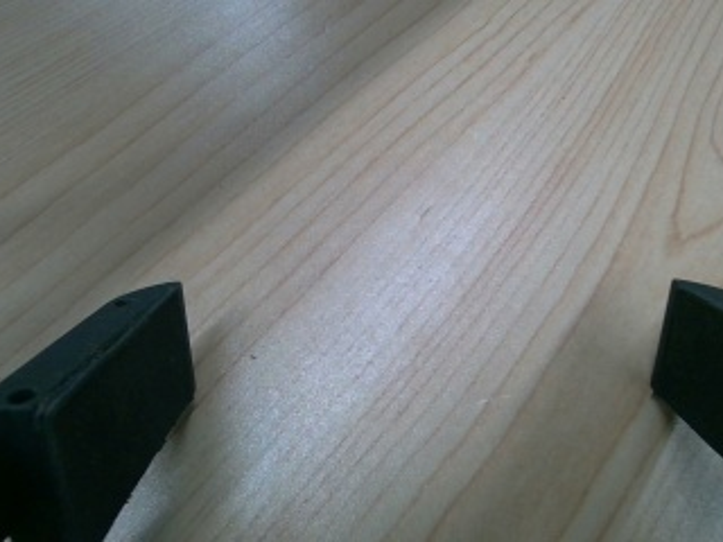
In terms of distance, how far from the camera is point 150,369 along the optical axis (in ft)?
0.25

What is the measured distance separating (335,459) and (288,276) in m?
0.04

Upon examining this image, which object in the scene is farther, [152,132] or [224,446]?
[152,132]

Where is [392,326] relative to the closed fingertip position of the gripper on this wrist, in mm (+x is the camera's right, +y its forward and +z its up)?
(-5, -4, -5)

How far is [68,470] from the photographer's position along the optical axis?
0.192ft

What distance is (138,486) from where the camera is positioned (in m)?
0.10

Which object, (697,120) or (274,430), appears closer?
(274,430)

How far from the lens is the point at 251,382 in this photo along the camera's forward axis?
4.12 inches

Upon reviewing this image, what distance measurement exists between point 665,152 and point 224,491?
136 millimetres

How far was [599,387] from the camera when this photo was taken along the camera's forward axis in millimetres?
102

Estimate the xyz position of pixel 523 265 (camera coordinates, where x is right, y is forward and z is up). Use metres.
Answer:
(0.038, 0.116, 0.001)

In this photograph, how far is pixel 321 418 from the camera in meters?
0.10

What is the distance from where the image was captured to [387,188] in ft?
0.42

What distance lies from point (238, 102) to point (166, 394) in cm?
9.3

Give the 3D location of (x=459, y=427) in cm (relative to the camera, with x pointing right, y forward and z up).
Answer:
(2.0, 9.9, -3.2)

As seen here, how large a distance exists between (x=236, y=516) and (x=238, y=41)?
0.445 ft

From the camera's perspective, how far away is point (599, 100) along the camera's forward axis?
0.459 ft

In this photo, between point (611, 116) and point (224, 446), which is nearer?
point (224, 446)

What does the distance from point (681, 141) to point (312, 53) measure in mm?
109

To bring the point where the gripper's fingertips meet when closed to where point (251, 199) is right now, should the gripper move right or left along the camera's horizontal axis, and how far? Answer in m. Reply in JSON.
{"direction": "left", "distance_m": 0.040}

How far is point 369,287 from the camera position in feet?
0.37

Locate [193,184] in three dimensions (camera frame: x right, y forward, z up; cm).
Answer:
(-4.4, 13.0, 2.3)

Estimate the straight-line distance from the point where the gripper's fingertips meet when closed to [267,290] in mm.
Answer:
34

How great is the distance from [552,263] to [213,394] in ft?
0.27

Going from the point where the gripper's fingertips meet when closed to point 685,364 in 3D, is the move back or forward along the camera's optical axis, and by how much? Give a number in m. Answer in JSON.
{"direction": "back", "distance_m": 0.033}
